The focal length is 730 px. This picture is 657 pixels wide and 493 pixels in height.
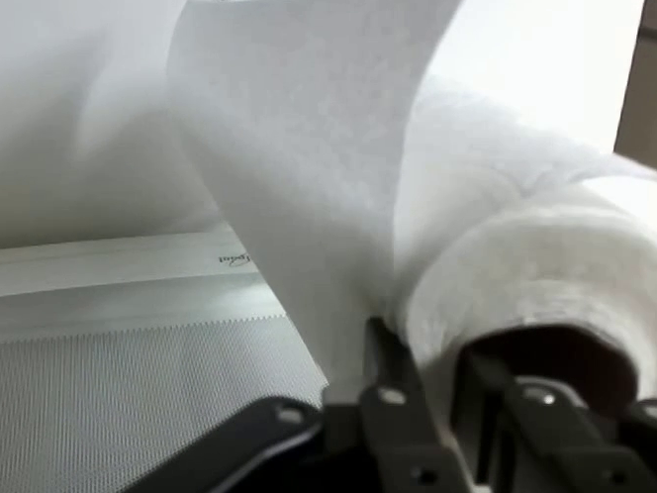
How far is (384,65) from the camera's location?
0.185m

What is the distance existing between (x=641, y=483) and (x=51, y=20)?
1.273 ft

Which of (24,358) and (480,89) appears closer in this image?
(24,358)

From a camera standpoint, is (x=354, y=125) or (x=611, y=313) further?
(x=354, y=125)

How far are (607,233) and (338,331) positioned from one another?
0.070 m

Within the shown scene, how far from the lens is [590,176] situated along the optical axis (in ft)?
0.498

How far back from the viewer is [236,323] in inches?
14.51

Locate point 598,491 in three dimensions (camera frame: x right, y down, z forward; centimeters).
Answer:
(3.5, 3.2, 9.5)

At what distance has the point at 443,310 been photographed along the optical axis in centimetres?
15.3

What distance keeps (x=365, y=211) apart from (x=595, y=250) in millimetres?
51

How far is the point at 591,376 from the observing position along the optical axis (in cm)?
15.5

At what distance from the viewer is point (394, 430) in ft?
0.381

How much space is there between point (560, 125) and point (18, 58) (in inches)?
14.03

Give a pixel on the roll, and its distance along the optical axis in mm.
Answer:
(580,249), 145 mm

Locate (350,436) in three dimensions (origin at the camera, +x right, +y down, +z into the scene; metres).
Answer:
(0.004, 0.032, 0.123)

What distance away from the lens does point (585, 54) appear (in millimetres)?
506

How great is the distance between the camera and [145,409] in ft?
0.977

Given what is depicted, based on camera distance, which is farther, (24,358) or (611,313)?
(24,358)
